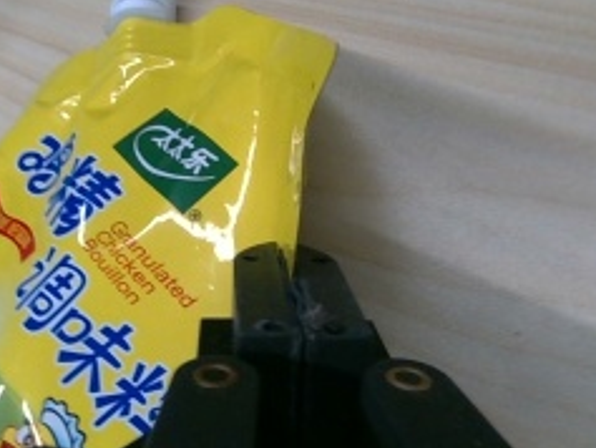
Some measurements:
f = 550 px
Where along the depth axis is the spot at (192, 59), counting from the camera, in centimeters? -> 15.5 cm
Would you say the spot at (499, 205) lies more than 20 cm from where the camera is? Write 1 for yes and 0 for no. -> 0
the depth at the spot at (438, 149), in centimeters? -> 13.5 cm
distance camera the spot at (531, 28)
(Unit: centimeters) -> 13.9 cm
If I drew a straight line from the spot at (411, 81) to the spot at (438, 149), how long would it be, in centimeters? -> 2.1 cm
Judge whether the spot at (559, 142) lies more than 30 cm away from the camera. Write 1 for yes and 0 for no. -> 0
